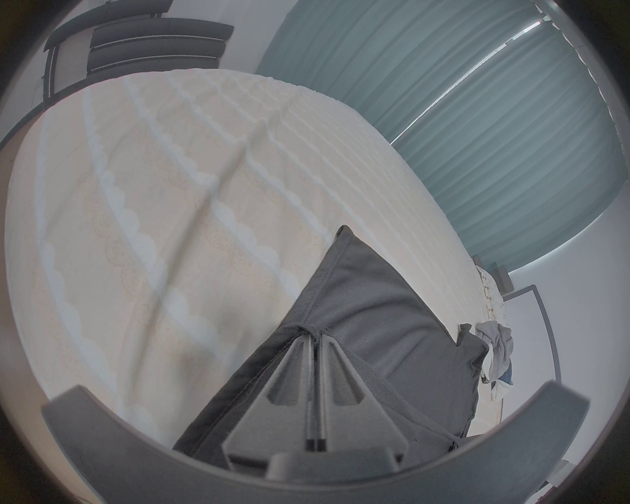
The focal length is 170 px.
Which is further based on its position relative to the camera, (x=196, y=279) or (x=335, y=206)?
(x=335, y=206)

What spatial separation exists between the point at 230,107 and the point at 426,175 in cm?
147.4

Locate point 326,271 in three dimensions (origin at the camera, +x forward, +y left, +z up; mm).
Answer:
(174, -13, -20)

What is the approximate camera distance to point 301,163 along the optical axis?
0.243 m

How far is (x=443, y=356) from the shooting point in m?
0.233

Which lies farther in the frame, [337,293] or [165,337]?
[337,293]

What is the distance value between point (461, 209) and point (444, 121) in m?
0.732

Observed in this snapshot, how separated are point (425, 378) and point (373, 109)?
164.6 cm

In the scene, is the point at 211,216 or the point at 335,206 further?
the point at 335,206

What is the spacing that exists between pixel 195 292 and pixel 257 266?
0.054m

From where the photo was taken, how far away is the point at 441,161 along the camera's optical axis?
104.7cm

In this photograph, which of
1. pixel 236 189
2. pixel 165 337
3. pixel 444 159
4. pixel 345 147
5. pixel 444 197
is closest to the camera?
pixel 165 337

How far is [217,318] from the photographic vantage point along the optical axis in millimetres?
107

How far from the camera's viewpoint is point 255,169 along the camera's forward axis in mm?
186

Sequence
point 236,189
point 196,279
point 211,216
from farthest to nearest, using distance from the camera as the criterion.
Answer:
point 236,189 > point 211,216 > point 196,279

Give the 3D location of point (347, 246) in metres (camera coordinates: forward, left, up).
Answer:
(0.204, -0.041, 0.006)

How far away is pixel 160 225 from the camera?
10.4 cm

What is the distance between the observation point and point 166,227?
106 mm

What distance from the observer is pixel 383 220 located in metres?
0.310

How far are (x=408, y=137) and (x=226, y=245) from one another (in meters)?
1.541

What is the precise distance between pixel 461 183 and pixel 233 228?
1633 millimetres

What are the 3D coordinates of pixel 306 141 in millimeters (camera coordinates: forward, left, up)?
(291, 13, 211)

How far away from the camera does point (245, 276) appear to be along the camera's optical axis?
5.16 inches
